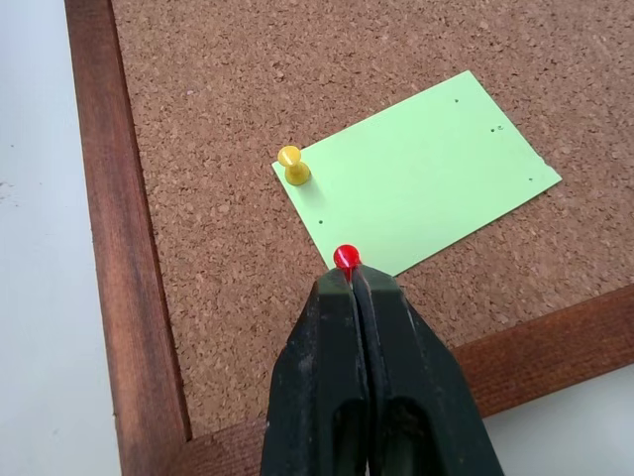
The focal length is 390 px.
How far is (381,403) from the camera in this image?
6.0 cm

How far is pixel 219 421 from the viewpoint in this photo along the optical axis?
10.2cm

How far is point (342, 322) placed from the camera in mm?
72

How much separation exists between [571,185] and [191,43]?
0.467ft

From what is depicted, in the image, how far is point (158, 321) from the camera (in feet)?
0.36

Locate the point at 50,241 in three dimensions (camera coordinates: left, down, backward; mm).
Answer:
(83, 1, -123)

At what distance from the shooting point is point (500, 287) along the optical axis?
0.11 metres

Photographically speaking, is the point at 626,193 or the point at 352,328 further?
the point at 626,193

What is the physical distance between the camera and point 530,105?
130 mm

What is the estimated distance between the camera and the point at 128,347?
0.352 ft

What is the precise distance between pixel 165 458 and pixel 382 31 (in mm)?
155

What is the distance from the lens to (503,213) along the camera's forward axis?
11.7 cm

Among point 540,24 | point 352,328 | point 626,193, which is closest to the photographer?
point 352,328

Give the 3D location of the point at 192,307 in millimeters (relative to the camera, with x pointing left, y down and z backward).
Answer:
(34, 20, -113)

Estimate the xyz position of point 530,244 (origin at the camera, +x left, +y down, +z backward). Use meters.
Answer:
(-0.064, 0.001, -0.114)

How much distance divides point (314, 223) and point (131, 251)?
0.06 metres

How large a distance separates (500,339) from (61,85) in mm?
173

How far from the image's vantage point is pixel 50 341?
0.369 feet

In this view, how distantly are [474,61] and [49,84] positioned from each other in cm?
15.8

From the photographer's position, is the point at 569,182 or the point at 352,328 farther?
the point at 569,182

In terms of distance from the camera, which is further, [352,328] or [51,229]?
[51,229]

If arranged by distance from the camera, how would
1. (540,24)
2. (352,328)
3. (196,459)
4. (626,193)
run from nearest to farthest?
(352,328) < (196,459) < (626,193) < (540,24)

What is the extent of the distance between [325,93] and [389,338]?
0.10 meters
